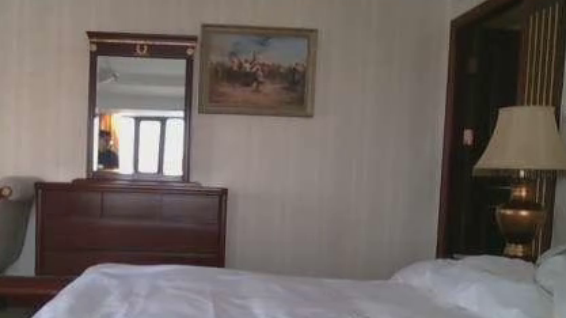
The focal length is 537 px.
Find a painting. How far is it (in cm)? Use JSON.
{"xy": [257, 68], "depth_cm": 368.8}
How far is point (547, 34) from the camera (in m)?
2.68
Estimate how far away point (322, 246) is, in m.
3.79
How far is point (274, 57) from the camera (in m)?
3.69
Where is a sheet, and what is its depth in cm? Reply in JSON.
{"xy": [234, 312], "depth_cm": 122.8}
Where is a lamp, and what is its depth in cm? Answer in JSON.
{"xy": [524, 141], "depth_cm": 241.1}
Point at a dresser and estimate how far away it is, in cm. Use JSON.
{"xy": [132, 229], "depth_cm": 323.7}
